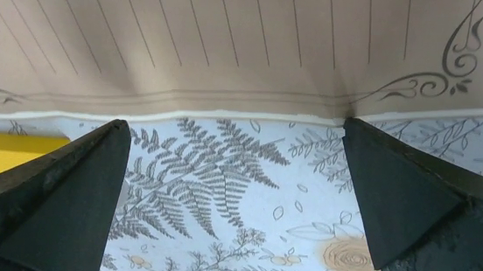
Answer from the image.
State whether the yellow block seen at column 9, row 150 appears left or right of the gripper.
Left
